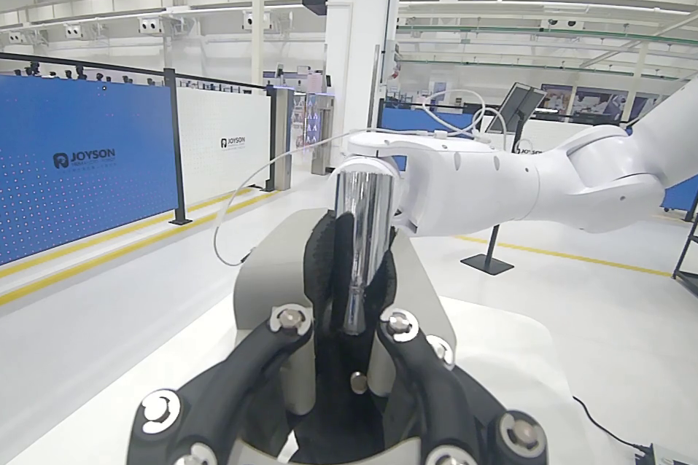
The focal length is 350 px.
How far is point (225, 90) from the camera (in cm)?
320.2
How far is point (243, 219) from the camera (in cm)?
314.1
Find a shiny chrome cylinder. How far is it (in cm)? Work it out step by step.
Location: (365, 181)
Edge pixels: (336, 245), (388, 247)
Apparent size = √((388 - 336)² + (247 - 245)²) = 52 px
True size ≈ 1.6 cm
Depth = focal length · true size / apparent size = 350 · 1.6 / 52 = 10.8 cm
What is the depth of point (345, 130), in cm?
515.8
